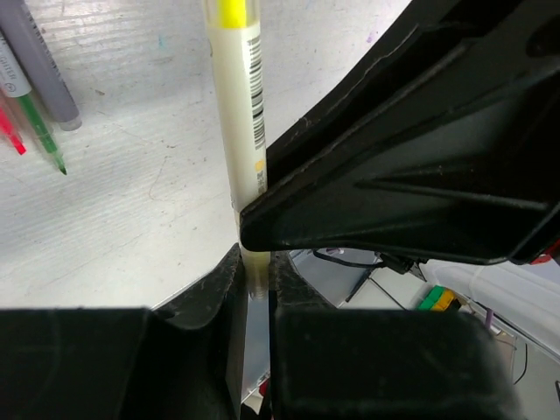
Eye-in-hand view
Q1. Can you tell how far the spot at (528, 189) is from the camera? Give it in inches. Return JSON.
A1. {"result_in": 3.4}

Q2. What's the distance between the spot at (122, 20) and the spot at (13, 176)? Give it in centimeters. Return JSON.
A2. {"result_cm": 8.8}

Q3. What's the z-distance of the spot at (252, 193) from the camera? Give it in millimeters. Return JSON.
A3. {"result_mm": 90}

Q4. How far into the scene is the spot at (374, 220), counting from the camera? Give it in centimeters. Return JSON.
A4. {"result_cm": 9.8}

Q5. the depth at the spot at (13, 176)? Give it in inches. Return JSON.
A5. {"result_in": 6.3}

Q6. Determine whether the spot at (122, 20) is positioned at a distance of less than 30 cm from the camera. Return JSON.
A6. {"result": true}

